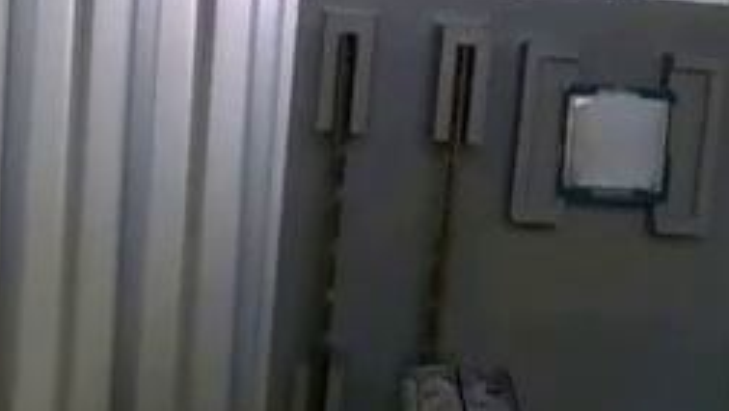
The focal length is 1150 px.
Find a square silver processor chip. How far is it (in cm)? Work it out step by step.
Position in the image: (611, 131)
Opposite edges: (612, 201), (618, 91)
Size in the image = √((618 - 612)² + (201 - 91)²) = 110 px
Actual size ≈ 3.6 cm
Distance from the camera = focal length × actual size / size in the image = 1150 × 3.6 / 110 = 37.6 cm
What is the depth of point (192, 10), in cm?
37.3
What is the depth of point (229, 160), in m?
0.38
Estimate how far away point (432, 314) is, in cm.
37.4
